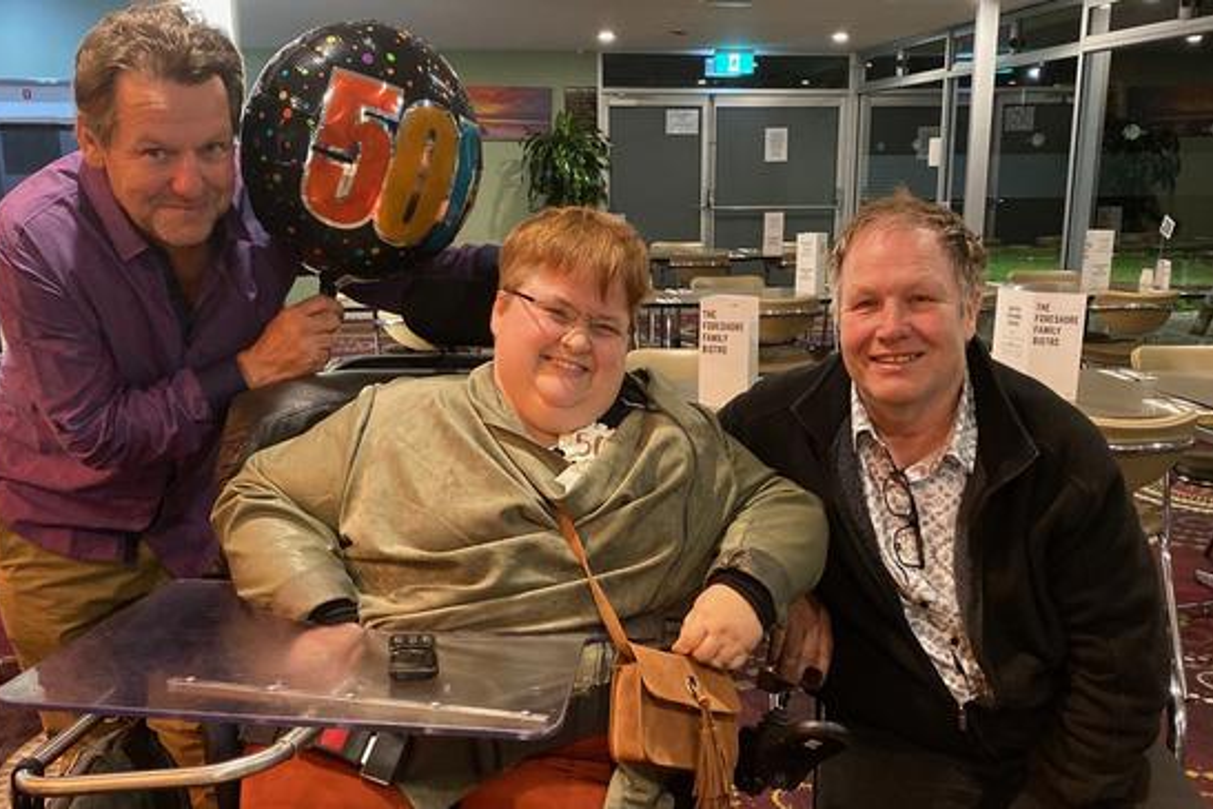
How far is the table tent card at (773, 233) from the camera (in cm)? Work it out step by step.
Opposite edges: (774, 211), (772, 256)
Physical size ≈ 30.2 cm
Size in pixels = √((774 - 772)² + (256 - 211)²) = 45 px
Focal length ≈ 1050 px
Distance = focal length · physical size / size in pixels = 1050 · 30.2 / 45 = 704.7 cm
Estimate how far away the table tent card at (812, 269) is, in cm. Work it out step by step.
Opposite edges: (812, 232), (812, 297)
Physical size ≈ 33.6 cm
Size in pixels = 297 - 232 = 65 px
Distance = focal length · physical size / size in pixels = 1050 · 33.6 / 65 = 542.8 cm
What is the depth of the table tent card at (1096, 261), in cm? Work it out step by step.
Opposite edges: (1101, 228), (1093, 294)
Physical size ≈ 36.1 cm
Size in pixels = √((1101 - 1093)² + (294 - 228)²) = 66 px
Distance = focal length · physical size / size in pixels = 1050 · 36.1 / 66 = 574.3 cm
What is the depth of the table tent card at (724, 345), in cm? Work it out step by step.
Opposite edges: (720, 293), (717, 410)
Physical size ≈ 30.9 cm
Size in pixels = √((720 - 717)² + (410 - 293)²) = 117 px
Distance = focal length · physical size / size in pixels = 1050 · 30.9 / 117 = 277.3 cm
